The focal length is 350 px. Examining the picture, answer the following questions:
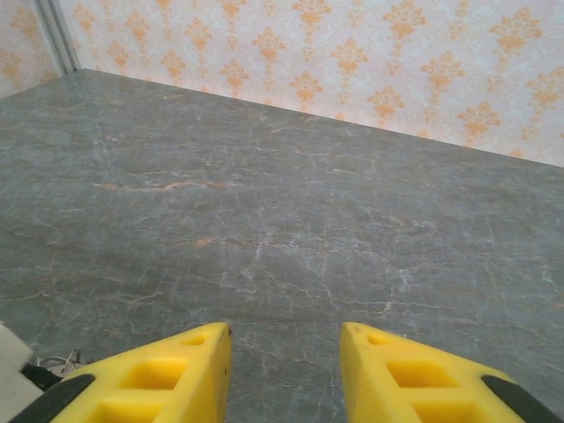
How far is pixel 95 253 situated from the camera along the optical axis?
35.1cm

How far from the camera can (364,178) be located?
0.463 m

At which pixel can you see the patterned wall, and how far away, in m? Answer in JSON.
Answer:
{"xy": [352, 53], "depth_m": 0.543}

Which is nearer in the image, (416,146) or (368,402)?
(368,402)

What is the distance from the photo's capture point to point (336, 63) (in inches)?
22.08

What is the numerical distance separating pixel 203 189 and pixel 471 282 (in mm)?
319

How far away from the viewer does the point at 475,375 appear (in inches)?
2.50

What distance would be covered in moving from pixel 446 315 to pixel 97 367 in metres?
0.305

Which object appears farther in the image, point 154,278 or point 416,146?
point 416,146

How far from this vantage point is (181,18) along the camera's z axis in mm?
625

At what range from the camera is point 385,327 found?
0.295 meters

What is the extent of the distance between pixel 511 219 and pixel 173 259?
38.8cm

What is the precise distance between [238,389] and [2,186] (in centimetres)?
40.3

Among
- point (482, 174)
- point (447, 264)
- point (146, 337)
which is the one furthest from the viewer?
point (482, 174)

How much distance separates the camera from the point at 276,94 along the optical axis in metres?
0.635

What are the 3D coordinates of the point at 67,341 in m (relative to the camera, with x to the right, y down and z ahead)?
(-0.178, 0.108, 0.278)

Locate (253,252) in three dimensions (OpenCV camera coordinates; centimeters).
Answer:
(-3.3, 4.5, 35.7)

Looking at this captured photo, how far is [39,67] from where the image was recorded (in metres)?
0.741
